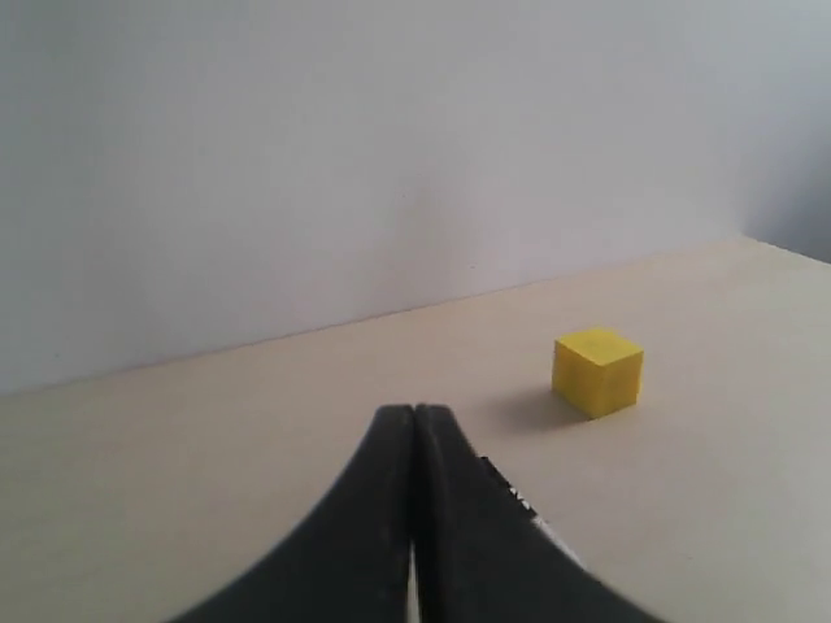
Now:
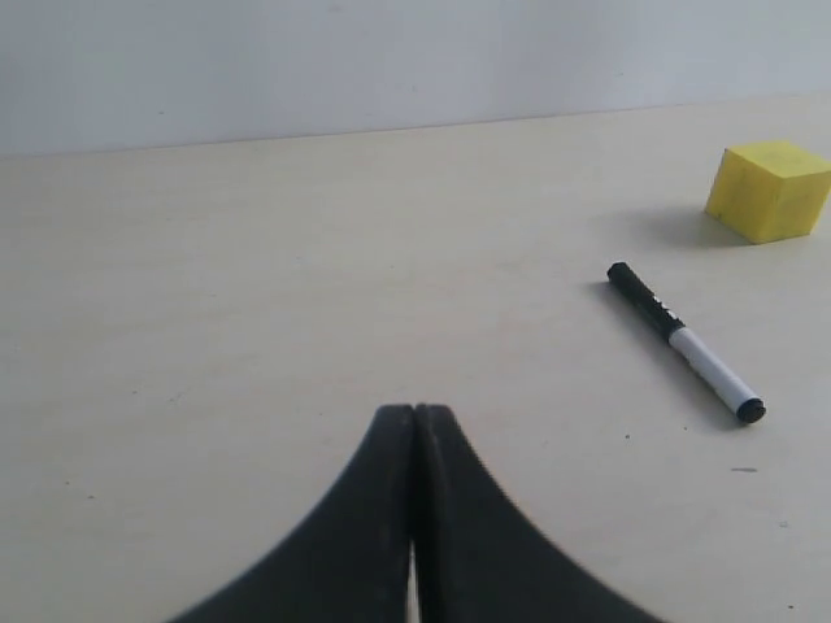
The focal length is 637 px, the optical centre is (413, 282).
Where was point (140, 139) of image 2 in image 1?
[36, 379]
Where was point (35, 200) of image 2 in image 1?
out of view
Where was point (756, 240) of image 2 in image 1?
[594, 415]
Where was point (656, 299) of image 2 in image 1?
[512, 490]
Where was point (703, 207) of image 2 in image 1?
[550, 386]
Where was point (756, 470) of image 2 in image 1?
out of view
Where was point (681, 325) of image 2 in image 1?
[533, 514]
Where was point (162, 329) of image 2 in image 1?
[63, 593]
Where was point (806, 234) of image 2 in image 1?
[634, 403]
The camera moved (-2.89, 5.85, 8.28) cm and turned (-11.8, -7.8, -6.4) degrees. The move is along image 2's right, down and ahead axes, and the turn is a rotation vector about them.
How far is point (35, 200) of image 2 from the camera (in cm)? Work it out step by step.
Same point in image 1: out of view, so can't triangulate
Depth ≈ 53.7 cm
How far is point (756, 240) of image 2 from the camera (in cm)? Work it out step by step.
Same point in image 1: (594, 415)
Lens distortion: small
Corrected for the turn = (594, 415) rotated by (11.8, 7.8, 6.4) degrees = (677, 310)
Parallax in x = 677 - 756 = -79 px
Pixels from centre = 677 - 413 = 264 px
Depth = (focal length × move right - pixels from centre × move ahead) / parallax = (637 × (-2.89) - 264 × 8.28) / (-79) = (-1840.93 - 2185.92) / (-79) = -4026.85 / (-79) = 51.0 cm
